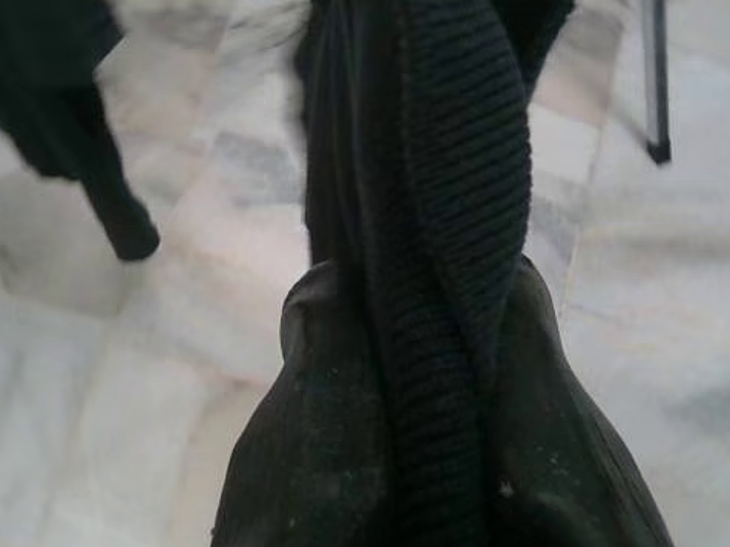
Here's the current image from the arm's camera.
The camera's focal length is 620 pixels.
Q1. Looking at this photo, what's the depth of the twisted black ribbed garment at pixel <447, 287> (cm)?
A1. 6.1 cm

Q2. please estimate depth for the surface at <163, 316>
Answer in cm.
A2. 78.3 cm

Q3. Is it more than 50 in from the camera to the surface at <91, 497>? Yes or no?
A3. no

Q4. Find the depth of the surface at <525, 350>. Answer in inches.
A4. 2.5 in

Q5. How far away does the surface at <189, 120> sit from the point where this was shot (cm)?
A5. 91.4 cm

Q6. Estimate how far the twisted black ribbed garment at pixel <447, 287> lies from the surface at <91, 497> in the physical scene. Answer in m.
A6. 0.753 m

